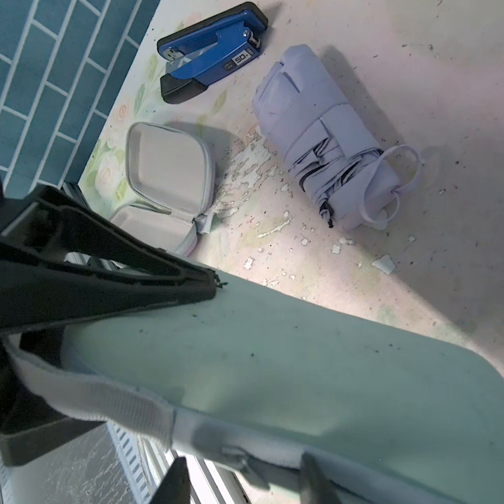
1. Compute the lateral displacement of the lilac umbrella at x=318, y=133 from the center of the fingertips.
Right: 65 mm.
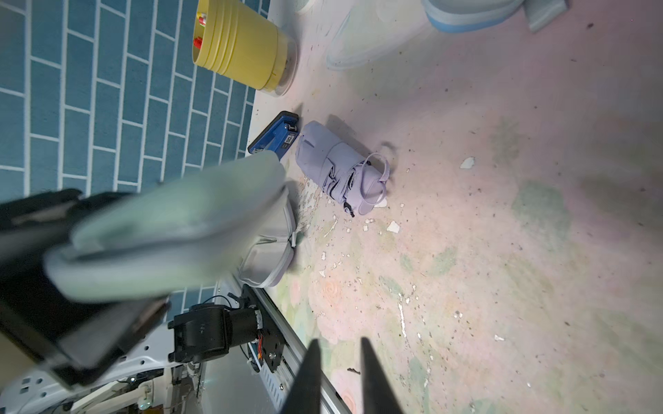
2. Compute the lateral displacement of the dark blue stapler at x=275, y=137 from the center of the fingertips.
Left: 116 mm.
